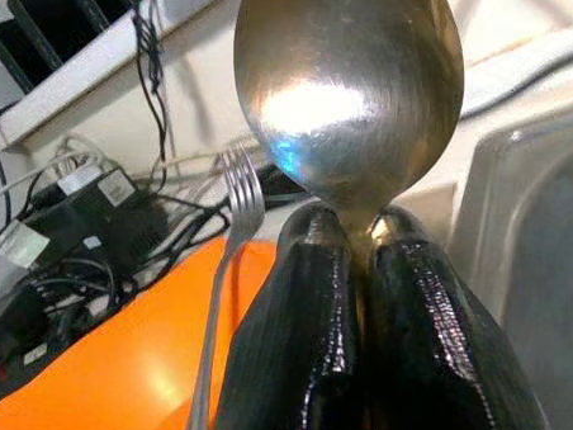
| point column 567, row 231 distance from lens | 0.304 m. |
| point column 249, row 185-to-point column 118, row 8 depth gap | 0.318 m. |
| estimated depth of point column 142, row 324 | 0.307 m. |
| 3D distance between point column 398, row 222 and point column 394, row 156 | 0.012 m. |
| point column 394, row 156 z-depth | 0.094 m. |
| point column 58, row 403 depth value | 0.287 m. |
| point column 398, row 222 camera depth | 0.094 m. |
